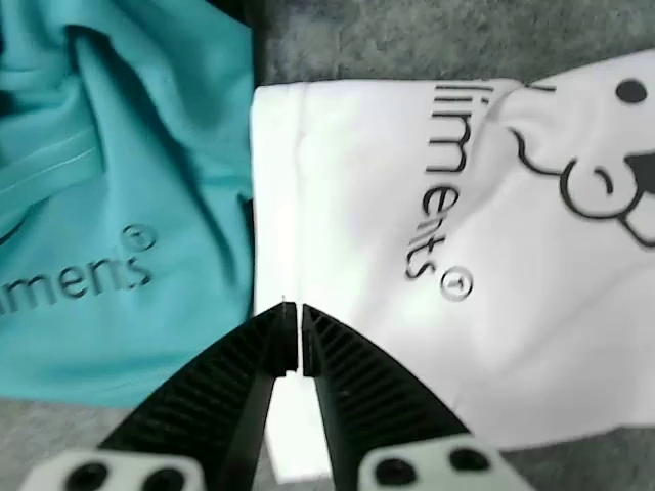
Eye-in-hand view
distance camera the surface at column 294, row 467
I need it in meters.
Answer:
The range from the camera to the surface at column 294, row 467 is 0.197 m.
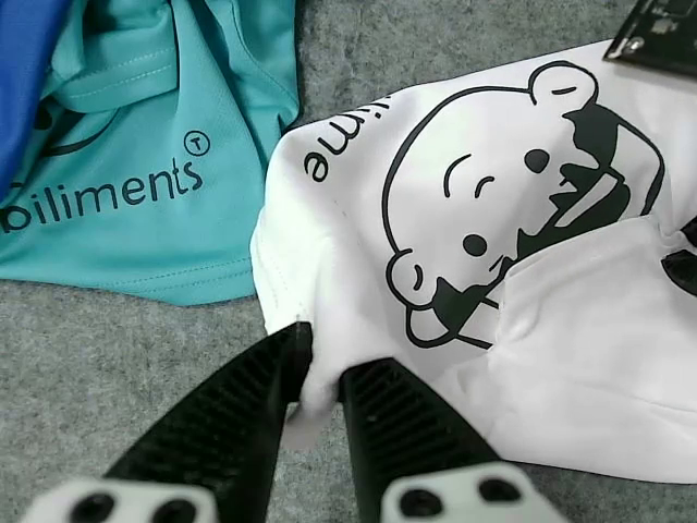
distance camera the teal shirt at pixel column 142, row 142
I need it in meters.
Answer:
The range from the camera to the teal shirt at pixel column 142, row 142 is 0.237 m.
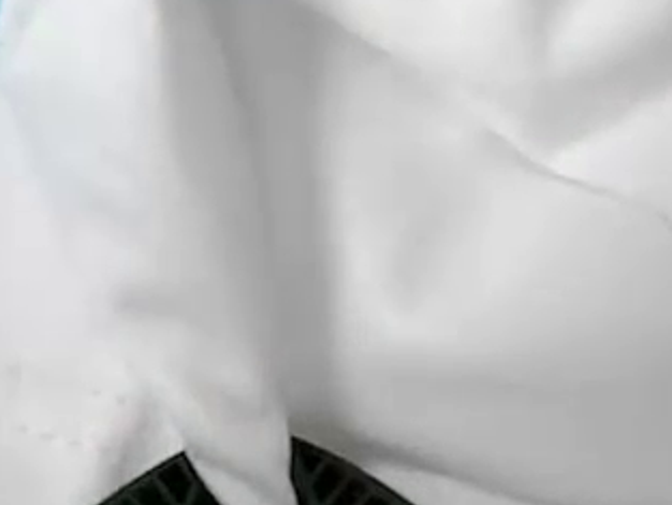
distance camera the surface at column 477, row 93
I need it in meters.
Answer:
The range from the camera to the surface at column 477, row 93 is 0.120 m.
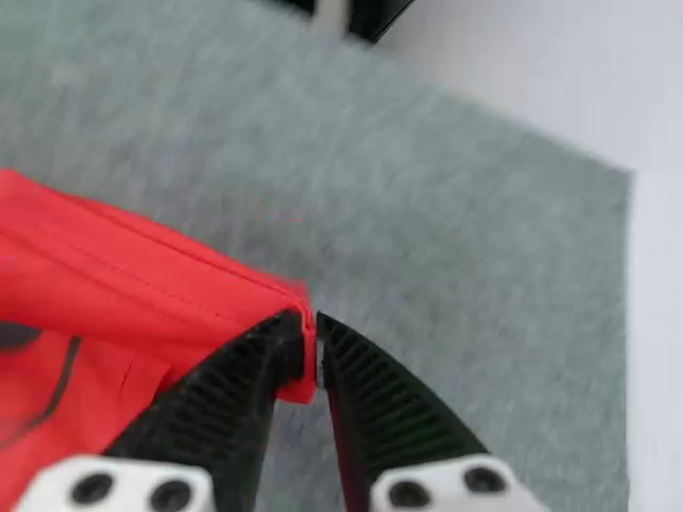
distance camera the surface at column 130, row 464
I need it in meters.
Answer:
The range from the camera to the surface at column 130, row 464 is 0.076 m.
